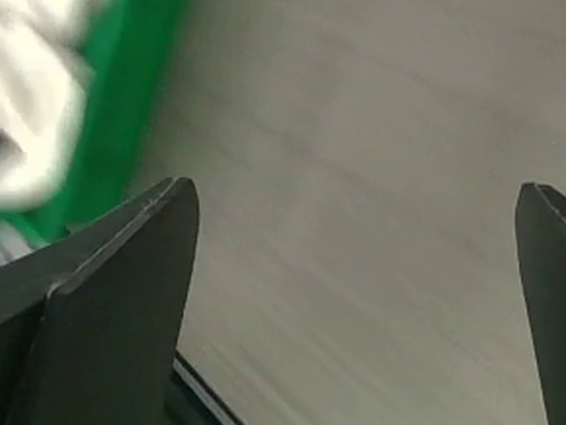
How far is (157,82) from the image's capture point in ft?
1.76

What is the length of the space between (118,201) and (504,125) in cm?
32.3

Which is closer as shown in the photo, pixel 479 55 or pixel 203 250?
pixel 479 55

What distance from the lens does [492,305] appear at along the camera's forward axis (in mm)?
342

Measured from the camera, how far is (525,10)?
33.1 centimetres

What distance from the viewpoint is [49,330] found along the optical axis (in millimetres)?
90

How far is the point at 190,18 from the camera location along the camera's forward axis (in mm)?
511

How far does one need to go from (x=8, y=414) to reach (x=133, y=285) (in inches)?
1.52

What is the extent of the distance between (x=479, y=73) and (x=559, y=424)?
25.2 cm

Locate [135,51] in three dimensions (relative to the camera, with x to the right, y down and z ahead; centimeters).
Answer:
(-10.1, -11.2, 53.1)

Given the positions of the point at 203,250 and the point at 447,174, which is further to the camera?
the point at 203,250

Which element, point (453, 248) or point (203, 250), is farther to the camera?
point (203, 250)

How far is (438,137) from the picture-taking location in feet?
1.20

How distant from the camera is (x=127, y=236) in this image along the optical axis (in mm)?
116

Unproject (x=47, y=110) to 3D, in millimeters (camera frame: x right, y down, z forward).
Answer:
(-153, -68, 514)

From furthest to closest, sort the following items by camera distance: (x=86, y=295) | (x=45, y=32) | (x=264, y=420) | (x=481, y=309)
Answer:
(x=45, y=32) → (x=264, y=420) → (x=481, y=309) → (x=86, y=295)

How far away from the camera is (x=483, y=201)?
34.6 centimetres

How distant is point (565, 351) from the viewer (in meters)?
0.12

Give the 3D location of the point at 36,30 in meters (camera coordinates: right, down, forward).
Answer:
(-0.161, -0.120, 0.507)

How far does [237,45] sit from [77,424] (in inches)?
15.65

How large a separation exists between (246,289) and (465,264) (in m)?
0.15

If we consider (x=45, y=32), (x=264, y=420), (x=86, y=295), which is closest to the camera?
(x=86, y=295)

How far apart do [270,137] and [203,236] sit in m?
0.08
